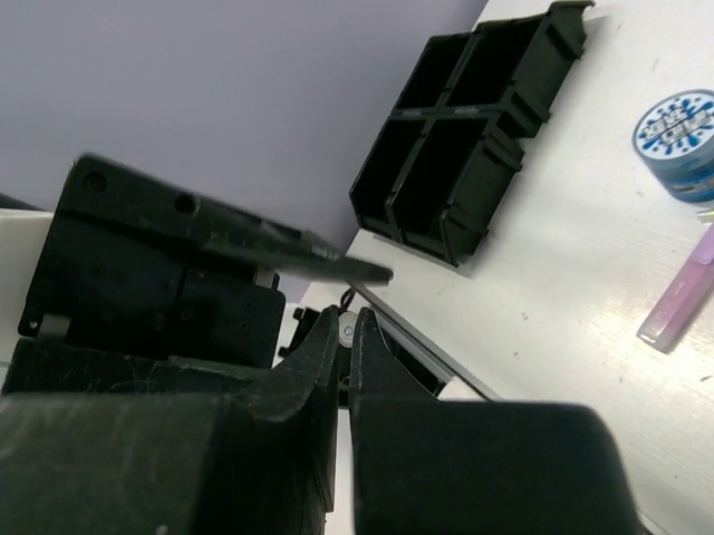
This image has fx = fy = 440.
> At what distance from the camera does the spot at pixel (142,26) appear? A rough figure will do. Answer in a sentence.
The spot at pixel (142,26) appears at a camera distance of 0.58 meters.
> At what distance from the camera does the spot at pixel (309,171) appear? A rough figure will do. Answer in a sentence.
The spot at pixel (309,171) appears at a camera distance of 0.75 meters.
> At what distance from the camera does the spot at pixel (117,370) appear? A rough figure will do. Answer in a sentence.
The spot at pixel (117,370) appears at a camera distance of 0.15 meters.
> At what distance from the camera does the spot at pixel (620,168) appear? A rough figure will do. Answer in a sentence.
The spot at pixel (620,168) appears at a camera distance of 0.44 meters.
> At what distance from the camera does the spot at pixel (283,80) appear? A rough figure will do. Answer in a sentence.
The spot at pixel (283,80) appears at a camera distance of 0.69 meters.
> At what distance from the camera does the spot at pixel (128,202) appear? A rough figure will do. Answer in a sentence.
The spot at pixel (128,202) appears at a camera distance of 0.16 meters.
